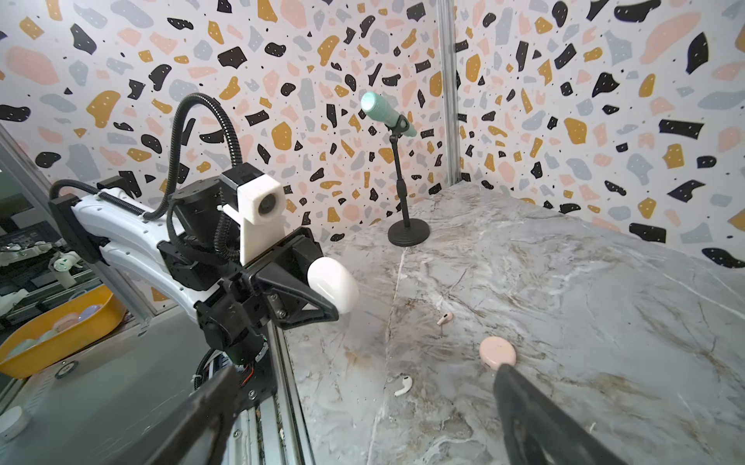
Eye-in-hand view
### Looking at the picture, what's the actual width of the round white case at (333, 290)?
About 28 mm

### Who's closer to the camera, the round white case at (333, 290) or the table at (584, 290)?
The round white case

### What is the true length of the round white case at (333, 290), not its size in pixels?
About 48 mm

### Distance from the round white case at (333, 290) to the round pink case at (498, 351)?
About 310 mm

